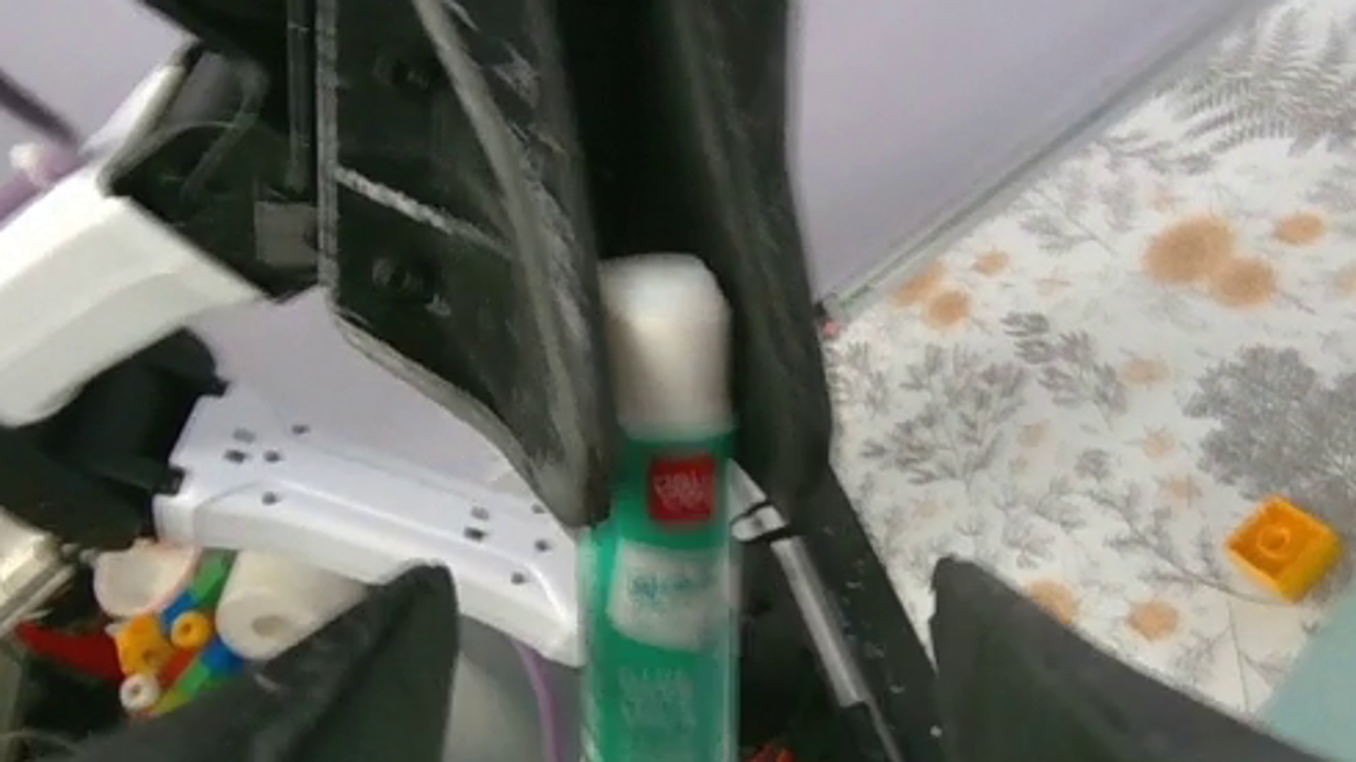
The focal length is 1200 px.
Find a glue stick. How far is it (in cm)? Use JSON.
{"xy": [655, 556], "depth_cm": 14.0}
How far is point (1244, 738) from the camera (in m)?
0.09
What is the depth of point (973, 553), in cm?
61.6
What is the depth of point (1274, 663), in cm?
49.5
